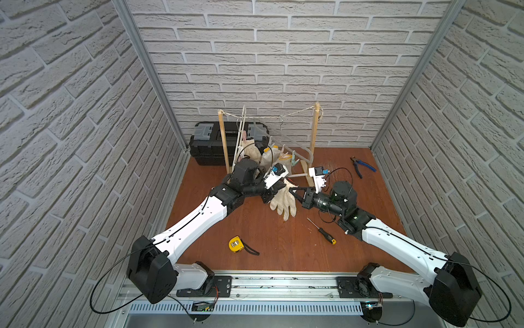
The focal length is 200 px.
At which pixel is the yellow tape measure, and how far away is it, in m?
(236, 243), 0.832 m
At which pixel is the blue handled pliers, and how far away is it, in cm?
(356, 162), 114.7 cm
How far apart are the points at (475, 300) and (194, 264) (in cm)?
71.7
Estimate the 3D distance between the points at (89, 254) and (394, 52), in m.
1.348
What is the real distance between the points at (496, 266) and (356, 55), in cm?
87.6
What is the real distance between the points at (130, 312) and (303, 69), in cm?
118.1
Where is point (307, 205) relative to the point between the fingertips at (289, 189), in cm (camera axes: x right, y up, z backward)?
4.9, -4.3, 8.3
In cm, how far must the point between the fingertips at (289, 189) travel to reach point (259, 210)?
28.3
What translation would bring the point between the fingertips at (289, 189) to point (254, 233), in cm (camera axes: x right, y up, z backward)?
-14.4, -21.5, -15.0
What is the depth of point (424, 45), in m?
0.821
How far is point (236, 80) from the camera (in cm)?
94.6
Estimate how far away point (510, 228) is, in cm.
55.1
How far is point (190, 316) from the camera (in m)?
0.698
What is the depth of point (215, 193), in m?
0.555
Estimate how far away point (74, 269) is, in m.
0.563
